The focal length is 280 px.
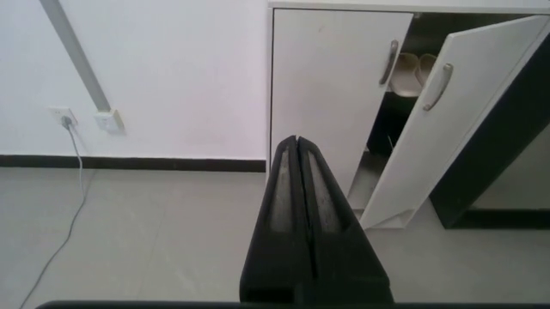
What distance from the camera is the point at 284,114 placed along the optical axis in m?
0.685

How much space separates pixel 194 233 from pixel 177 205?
0.157 meters

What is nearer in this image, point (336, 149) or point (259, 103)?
point (336, 149)

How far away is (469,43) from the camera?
1.688 feet

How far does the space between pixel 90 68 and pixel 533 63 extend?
4.417 feet

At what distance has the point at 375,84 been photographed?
638 mm

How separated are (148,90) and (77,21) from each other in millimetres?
277

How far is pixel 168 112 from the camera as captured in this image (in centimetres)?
107.5

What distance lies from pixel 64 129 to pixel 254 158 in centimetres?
79.7

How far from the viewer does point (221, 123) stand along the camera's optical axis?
1115mm

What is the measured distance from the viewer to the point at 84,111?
1.078 m

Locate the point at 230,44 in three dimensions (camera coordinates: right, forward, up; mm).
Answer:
(-134, 879, 357)

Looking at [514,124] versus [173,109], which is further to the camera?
[173,109]

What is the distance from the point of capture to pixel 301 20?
52.1cm

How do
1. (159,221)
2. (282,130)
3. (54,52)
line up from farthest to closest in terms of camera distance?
(159,221) → (54,52) → (282,130)

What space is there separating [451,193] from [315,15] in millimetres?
932

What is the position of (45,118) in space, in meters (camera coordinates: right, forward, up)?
(-0.915, 1.112, 0.155)

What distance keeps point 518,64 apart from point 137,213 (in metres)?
1.314

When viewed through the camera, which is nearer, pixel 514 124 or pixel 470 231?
pixel 514 124

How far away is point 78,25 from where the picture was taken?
842 millimetres

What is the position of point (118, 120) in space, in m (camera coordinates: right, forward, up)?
(-0.610, 1.096, 0.146)

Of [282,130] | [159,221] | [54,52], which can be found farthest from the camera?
[159,221]

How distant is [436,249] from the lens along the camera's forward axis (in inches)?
43.38
